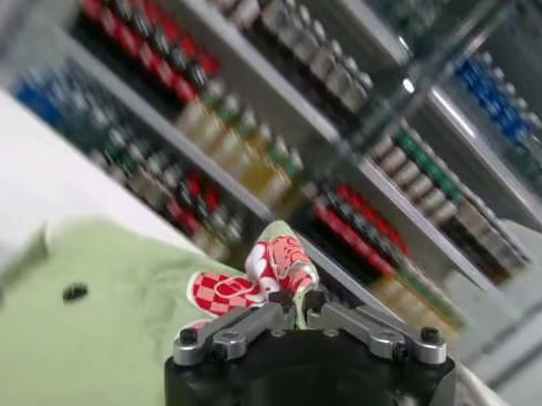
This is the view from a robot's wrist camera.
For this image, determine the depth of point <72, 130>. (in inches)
roughly 46.0 inches
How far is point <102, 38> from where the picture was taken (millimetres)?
roughly 1113 millimetres
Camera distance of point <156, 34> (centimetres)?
roughly 112.2 centimetres
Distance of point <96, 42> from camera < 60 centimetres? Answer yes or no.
no
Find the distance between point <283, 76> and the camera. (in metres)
roughly 1.187 metres
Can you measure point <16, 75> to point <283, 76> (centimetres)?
roughly 84.7 centimetres
